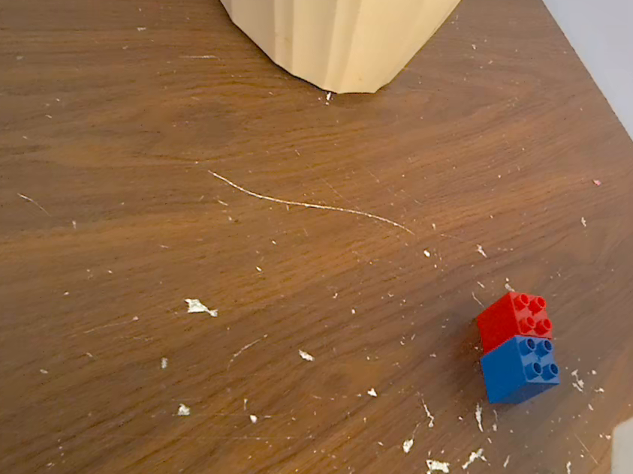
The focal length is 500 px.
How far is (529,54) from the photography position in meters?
0.618

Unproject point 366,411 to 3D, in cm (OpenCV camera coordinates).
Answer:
(2.9, 9.6, 28.5)

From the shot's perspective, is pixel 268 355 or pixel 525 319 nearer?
pixel 268 355

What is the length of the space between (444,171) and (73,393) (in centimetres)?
31.0

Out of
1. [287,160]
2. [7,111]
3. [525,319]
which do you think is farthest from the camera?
[287,160]

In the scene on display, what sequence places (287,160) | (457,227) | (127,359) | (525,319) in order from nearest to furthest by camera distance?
(127,359) → (525,319) → (287,160) → (457,227)

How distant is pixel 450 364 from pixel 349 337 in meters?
0.077

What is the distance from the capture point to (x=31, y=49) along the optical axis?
0.326 metres

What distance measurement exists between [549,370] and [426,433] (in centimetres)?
9.2

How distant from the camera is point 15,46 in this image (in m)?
0.323

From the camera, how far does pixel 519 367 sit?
303 mm

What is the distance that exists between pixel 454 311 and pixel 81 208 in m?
0.233

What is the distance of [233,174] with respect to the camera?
337 millimetres

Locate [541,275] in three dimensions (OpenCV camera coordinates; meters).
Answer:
(0.197, 0.031, 0.418)

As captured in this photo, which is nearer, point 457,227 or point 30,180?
point 30,180

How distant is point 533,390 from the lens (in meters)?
0.314

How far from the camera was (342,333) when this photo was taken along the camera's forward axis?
0.307m

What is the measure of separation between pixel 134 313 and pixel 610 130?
61.3 centimetres

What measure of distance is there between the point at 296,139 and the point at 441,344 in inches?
6.54

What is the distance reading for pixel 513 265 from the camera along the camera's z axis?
0.408 metres

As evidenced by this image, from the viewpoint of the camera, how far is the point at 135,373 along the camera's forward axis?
0.824 ft

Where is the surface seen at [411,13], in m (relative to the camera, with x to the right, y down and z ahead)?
(0.067, -0.136, 0.359)

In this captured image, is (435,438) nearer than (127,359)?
No
